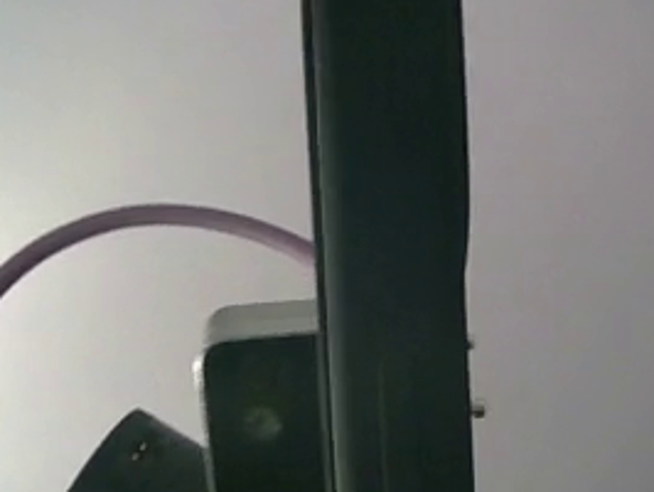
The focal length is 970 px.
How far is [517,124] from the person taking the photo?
797 mm

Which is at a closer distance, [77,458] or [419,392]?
[419,392]

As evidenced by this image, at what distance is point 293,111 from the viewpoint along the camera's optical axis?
31.39 inches

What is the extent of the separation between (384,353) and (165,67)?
75.3 cm

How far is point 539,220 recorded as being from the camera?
79.3 centimetres

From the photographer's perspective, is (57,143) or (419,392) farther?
(57,143)

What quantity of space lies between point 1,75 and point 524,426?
0.52 m

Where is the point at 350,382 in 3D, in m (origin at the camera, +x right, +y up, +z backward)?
(0.002, -0.011, -0.077)

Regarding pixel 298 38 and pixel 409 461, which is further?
pixel 298 38

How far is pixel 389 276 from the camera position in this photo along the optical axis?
0.08 metres

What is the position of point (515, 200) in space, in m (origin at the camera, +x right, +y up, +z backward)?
(0.157, 0.038, -0.794)

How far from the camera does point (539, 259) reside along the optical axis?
0.79m

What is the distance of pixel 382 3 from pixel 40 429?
77.0cm

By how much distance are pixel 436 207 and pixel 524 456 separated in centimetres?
74.8

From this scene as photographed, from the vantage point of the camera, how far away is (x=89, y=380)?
0.79 m

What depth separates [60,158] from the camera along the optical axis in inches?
31.44

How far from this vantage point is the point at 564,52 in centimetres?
79.8

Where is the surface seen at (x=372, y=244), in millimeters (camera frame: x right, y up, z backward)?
(4, 0, -76)

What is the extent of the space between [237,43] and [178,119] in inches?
3.11

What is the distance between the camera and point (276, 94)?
798 mm

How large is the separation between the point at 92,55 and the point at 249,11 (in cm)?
13.3
